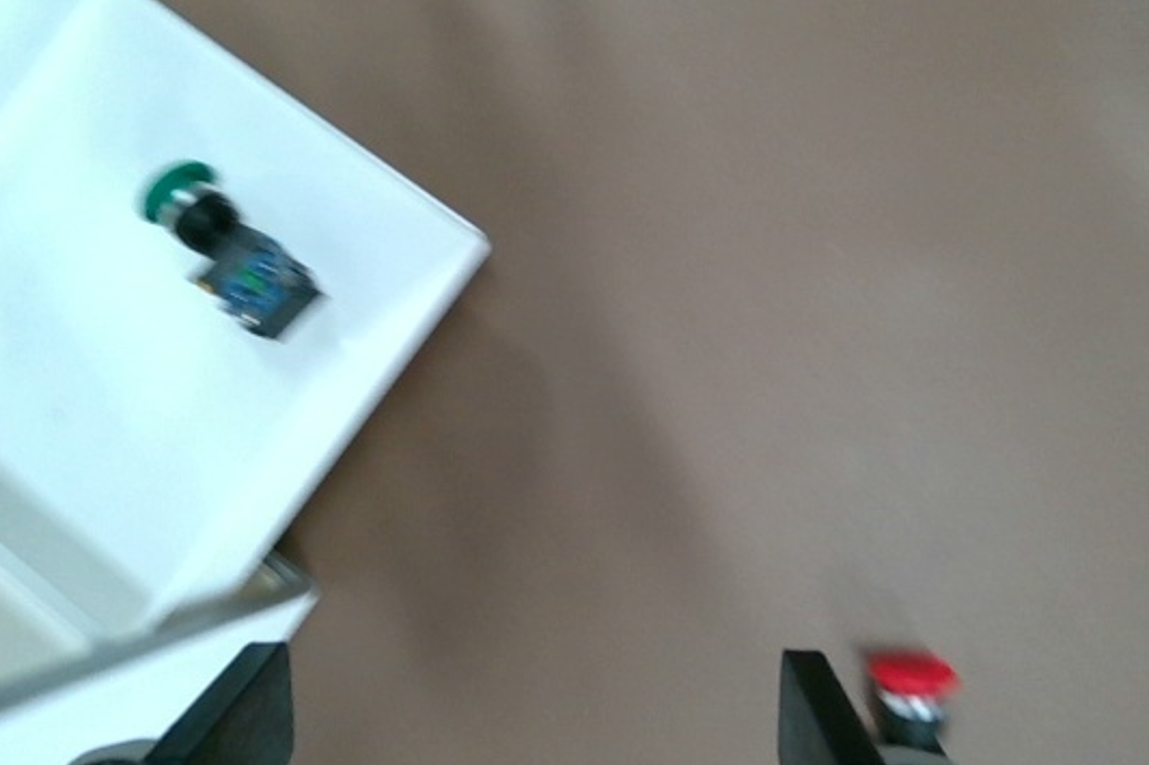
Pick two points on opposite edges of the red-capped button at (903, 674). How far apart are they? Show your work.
True size ~ 3.9 cm
Edges: (869, 674), (956, 674)
Size in the image = 956 - 869 = 87 px
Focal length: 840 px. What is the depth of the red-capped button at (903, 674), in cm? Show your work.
Distance = focal length * true size / size in the image = 840 * 3.9 / 87 = 37.7 cm
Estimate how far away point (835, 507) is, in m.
0.421
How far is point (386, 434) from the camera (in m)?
0.460
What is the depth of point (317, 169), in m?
0.397
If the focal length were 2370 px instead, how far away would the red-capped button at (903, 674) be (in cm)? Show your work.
Distance = focal length * true size / size in the image = 2370 * 3.9 / 87 = 106.2 cm
